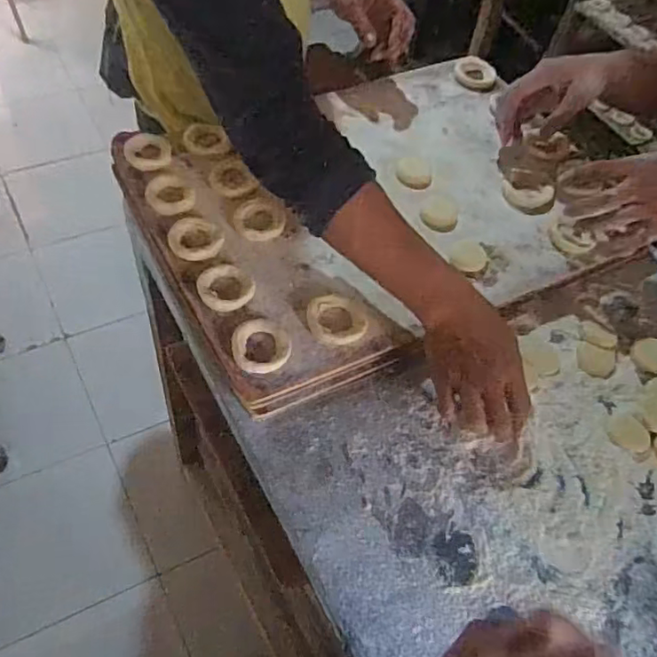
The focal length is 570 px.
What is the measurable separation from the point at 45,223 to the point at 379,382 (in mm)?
1868

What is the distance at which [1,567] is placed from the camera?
135.4 cm

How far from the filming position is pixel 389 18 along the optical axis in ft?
2.853

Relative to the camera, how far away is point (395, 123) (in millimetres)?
900

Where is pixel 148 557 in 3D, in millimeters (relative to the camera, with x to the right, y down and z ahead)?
(-472, 604, 1393)

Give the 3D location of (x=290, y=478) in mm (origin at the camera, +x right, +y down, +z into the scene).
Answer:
(-39, 157, 565)

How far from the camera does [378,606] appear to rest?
500 mm

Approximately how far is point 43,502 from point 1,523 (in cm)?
11.7

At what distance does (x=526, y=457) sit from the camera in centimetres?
62.3

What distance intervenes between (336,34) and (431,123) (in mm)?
270

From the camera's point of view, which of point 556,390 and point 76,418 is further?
point 76,418

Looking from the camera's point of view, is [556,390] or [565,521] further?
[556,390]

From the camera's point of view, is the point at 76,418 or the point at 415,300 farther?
the point at 76,418

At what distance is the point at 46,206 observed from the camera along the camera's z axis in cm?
215.4

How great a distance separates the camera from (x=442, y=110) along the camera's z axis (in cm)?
94.0

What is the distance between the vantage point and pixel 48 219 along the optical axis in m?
2.127

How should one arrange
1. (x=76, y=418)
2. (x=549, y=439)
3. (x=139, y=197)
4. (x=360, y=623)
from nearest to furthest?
(x=360, y=623), (x=549, y=439), (x=139, y=197), (x=76, y=418)

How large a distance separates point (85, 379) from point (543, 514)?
4.841 ft

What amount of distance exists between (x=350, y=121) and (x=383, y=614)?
679mm

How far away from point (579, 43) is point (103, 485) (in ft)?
6.891

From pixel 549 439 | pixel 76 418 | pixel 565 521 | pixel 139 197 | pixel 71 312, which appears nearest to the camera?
pixel 565 521

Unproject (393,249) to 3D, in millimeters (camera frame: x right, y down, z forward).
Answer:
(65, -74, 607)

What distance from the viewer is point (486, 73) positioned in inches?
39.82
